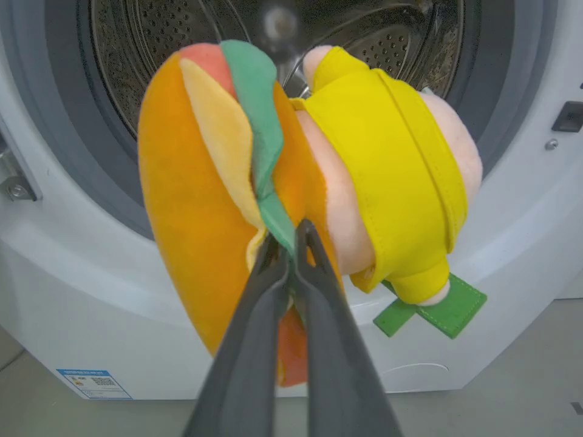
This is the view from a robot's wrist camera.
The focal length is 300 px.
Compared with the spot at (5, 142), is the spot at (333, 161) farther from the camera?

no

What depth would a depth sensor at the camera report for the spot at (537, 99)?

~0.195 m

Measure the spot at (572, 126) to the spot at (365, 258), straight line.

~0.212 m

